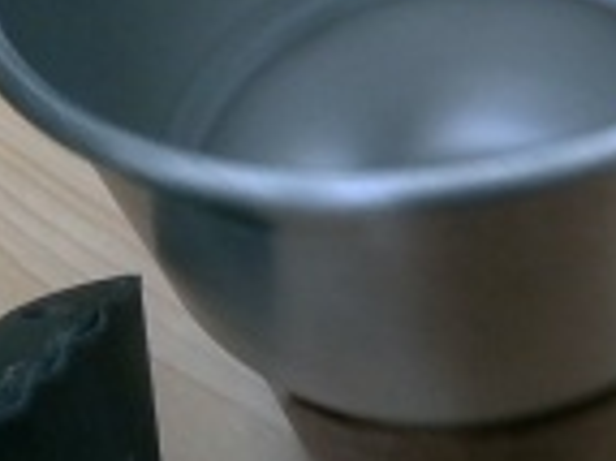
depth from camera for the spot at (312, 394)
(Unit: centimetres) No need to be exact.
about 9 cm
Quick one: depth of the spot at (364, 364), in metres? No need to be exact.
about 0.08 m
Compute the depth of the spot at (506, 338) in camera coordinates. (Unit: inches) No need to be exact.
about 3 in
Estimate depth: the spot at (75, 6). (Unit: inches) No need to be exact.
about 4 in
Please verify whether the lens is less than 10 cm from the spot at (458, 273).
yes
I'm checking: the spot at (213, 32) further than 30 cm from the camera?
no
